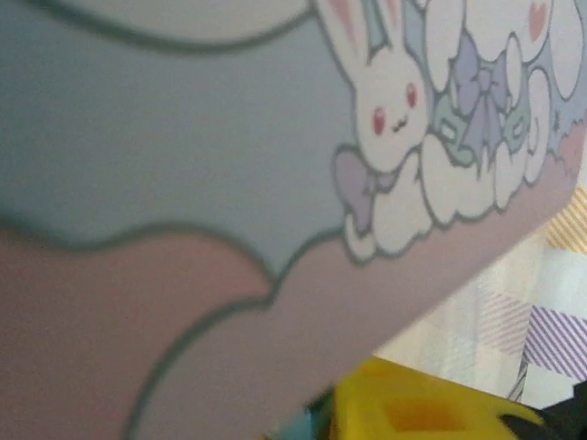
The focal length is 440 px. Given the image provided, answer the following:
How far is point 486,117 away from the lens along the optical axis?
8.7cm

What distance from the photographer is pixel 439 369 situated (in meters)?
0.335

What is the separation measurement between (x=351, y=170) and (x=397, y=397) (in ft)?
0.122

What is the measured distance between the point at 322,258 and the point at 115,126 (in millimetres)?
33

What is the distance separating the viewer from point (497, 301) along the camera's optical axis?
43.3cm

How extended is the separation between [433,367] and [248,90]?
1.037 feet

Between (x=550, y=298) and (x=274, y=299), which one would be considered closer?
(x=274, y=299)

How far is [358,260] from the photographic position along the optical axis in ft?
0.221

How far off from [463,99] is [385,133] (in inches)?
0.91

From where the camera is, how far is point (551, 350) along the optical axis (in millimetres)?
639

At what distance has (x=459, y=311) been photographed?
0.346m

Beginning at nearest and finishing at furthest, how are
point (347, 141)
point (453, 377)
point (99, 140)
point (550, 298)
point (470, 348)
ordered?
point (99, 140), point (347, 141), point (453, 377), point (470, 348), point (550, 298)

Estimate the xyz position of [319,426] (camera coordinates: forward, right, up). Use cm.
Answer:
(8.7, 0.5, -4.1)

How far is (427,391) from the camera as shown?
7.2 centimetres

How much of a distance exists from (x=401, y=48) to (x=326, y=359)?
1.94 inches

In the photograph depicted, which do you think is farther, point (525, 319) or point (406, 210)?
point (525, 319)

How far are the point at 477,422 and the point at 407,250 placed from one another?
0.027m

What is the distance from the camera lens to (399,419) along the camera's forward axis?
73 mm

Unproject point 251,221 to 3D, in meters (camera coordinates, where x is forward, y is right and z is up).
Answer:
(0.054, -0.005, 0.000)

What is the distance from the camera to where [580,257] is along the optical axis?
23.75 inches

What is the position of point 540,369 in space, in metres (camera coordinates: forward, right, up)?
(0.651, 0.359, -0.217)

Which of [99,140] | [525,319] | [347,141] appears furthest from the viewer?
[525,319]
